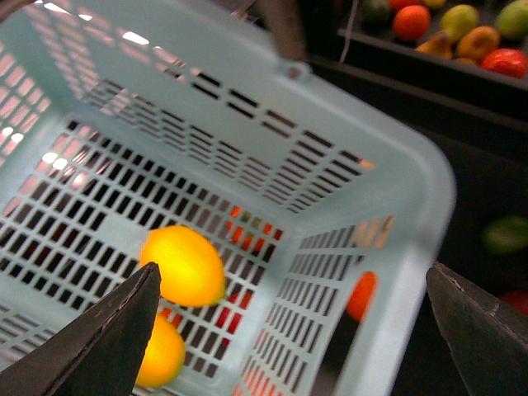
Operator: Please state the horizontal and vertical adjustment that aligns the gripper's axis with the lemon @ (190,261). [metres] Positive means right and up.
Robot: (-0.078, -0.134)
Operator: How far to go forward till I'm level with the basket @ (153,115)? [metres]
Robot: 0.235
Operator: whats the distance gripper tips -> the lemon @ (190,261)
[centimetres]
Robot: 22.5
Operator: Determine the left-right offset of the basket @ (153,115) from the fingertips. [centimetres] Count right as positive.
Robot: -11.5
